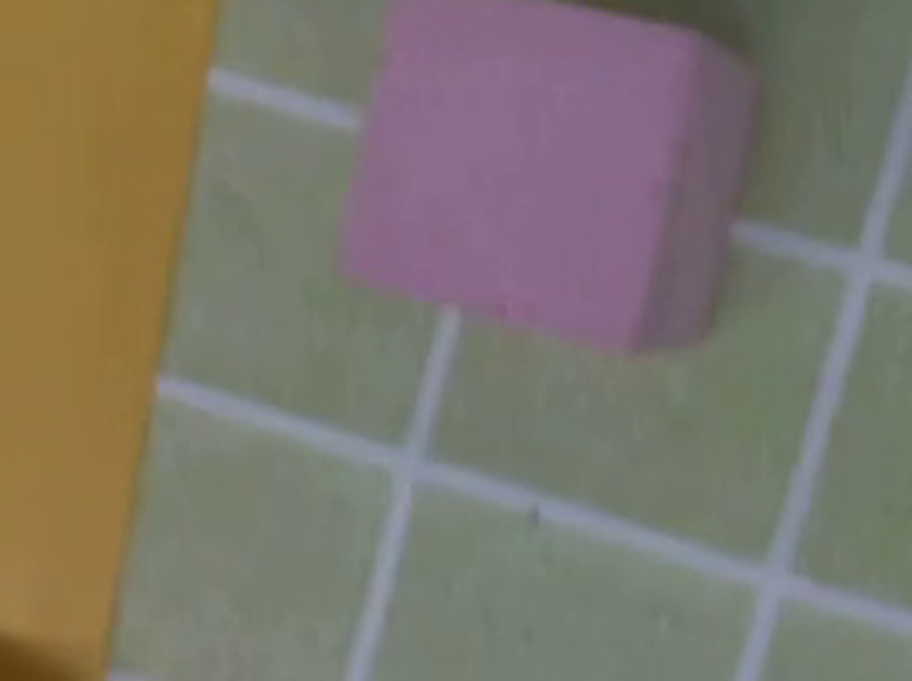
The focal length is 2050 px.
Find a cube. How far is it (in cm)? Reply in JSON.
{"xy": [554, 150], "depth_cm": 21.1}
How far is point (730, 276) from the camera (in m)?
0.245
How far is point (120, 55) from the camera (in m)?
0.257
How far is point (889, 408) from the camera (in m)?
0.242
